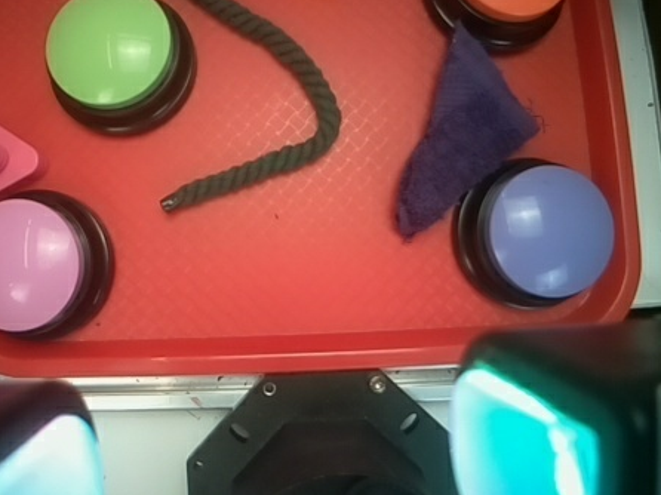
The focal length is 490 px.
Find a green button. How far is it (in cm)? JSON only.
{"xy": [108, 42], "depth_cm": 25.6}
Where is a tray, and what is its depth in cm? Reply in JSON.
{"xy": [291, 273], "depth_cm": 28.6}
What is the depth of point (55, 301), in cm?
25.2
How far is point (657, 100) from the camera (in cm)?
31.1
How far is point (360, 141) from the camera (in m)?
0.29
